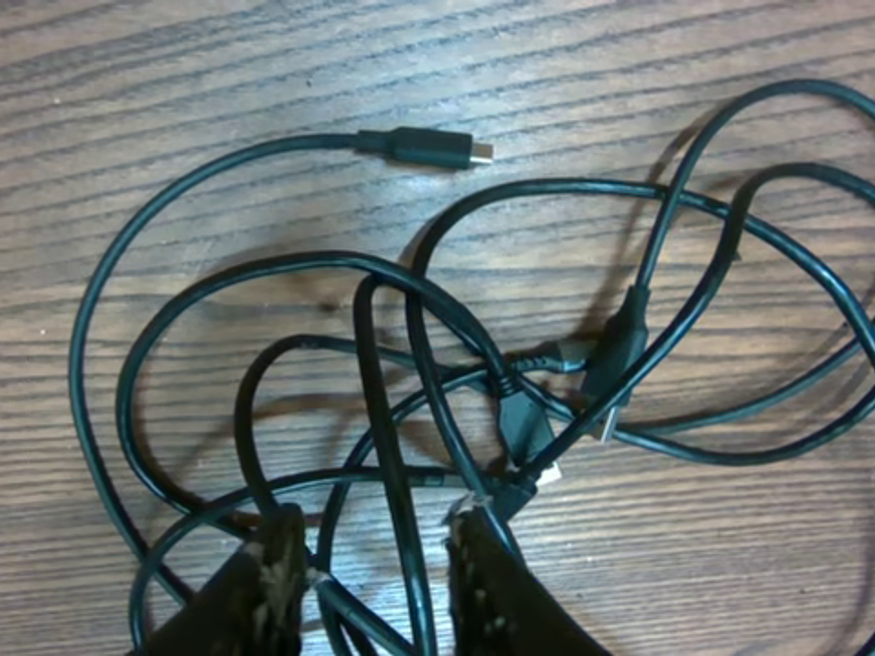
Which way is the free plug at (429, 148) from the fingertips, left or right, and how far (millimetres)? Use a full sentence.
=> The side offset from the fingertips to the free plug at (429, 148) works out to 14 mm right.
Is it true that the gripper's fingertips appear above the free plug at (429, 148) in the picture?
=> No.
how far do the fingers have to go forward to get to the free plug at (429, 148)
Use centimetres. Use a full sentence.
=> Counting only the direction the gripper points, the free plug at (429, 148) is ahead of the jaw tips by 11.6 cm.
